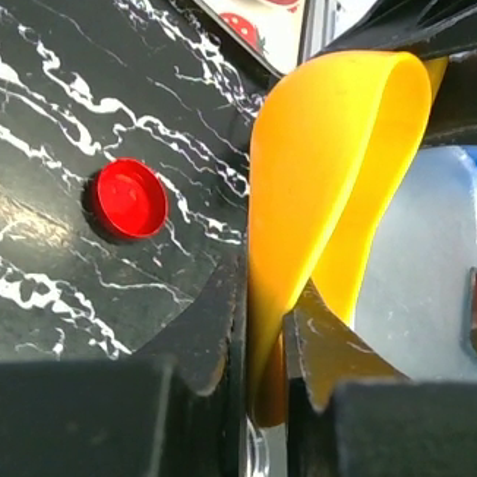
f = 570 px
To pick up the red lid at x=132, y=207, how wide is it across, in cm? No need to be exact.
6 cm
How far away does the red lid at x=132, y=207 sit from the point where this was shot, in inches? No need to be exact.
18 in
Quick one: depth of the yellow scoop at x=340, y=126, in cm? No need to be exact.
14 cm
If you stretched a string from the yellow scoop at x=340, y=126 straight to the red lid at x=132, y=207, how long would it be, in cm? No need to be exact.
34 cm
